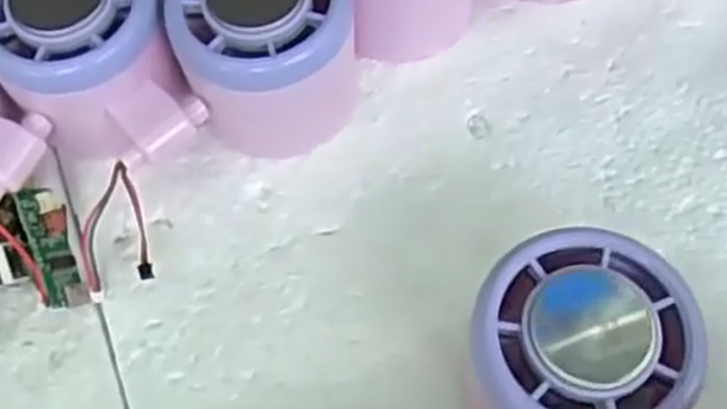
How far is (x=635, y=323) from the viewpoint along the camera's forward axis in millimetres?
221

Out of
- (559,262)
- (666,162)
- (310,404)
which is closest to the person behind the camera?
(559,262)

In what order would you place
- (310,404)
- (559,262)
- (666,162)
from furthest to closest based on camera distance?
(666,162)
(310,404)
(559,262)

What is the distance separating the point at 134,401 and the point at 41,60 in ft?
0.348

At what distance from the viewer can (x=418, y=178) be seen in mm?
298

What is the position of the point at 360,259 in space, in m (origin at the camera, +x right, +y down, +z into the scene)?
(-0.001, 0.017, 0.288)

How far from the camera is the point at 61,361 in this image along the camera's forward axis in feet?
0.917

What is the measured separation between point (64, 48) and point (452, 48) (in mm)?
132

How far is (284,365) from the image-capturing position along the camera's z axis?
276mm

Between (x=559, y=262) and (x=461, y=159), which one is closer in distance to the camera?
(x=559, y=262)

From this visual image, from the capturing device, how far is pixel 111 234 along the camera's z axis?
29.9 cm

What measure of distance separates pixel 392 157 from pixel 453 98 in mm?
31

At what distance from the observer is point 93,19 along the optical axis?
0.266m

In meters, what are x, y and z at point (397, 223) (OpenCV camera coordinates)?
(0.011, 0.006, 0.292)

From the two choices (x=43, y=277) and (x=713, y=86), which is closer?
(x=43, y=277)

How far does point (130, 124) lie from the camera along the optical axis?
0.907 feet

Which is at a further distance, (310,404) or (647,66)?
(647,66)

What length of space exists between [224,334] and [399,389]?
0.186ft

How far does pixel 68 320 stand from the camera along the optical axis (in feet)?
0.934

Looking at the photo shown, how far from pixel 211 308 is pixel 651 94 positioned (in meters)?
0.164

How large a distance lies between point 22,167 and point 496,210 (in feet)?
0.486

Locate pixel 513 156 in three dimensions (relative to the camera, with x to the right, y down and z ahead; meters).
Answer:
(0.050, -0.016, 0.301)

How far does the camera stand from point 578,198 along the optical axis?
0.964 feet
